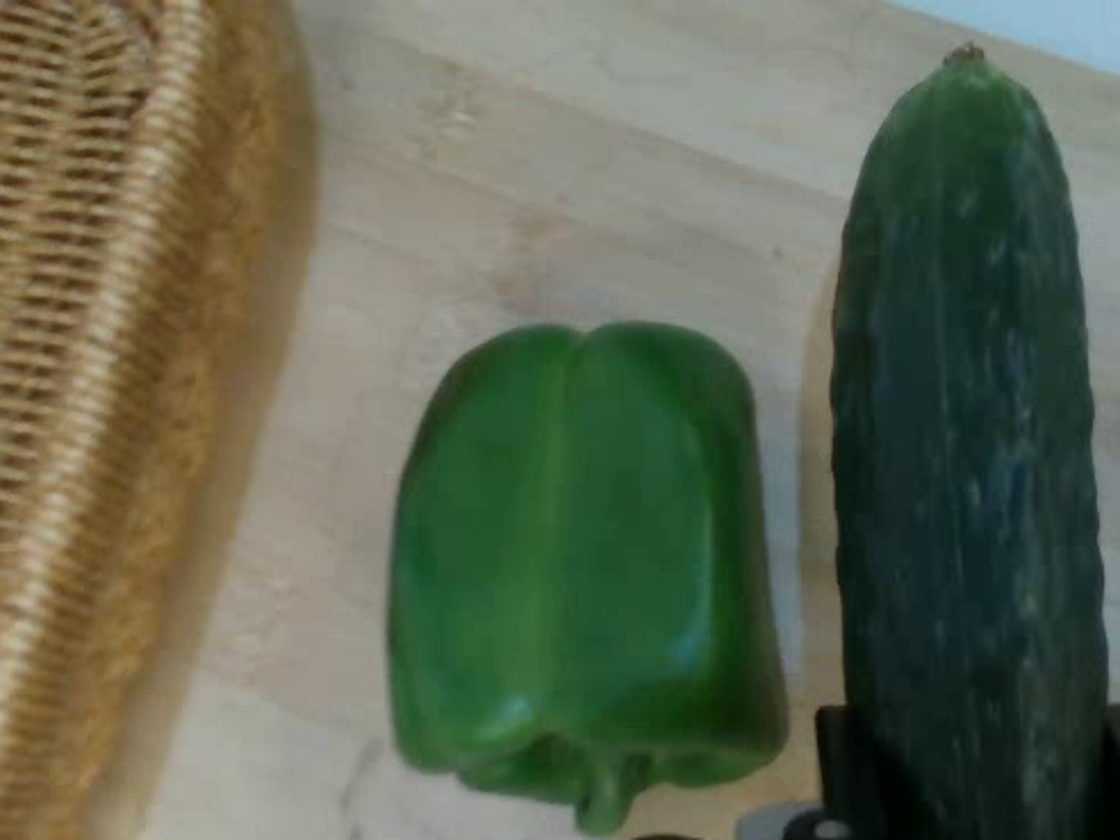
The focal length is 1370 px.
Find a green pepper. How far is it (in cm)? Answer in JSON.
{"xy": [581, 572], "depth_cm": 22.1}
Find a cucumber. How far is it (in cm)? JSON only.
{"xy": [968, 501], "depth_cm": 15.7}
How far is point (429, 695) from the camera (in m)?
0.22
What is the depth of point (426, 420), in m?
0.24
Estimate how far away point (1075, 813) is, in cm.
15.6
